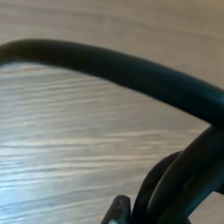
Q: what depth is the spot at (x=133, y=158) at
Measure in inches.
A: Roughly 18.9 inches.
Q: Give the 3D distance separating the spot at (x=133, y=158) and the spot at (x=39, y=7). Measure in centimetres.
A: 27.1 centimetres or so.
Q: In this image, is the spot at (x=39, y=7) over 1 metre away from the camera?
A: nope
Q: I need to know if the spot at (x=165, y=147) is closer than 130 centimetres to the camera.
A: yep
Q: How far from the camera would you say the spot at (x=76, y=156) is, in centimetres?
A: Somewhere near 44.4 centimetres.
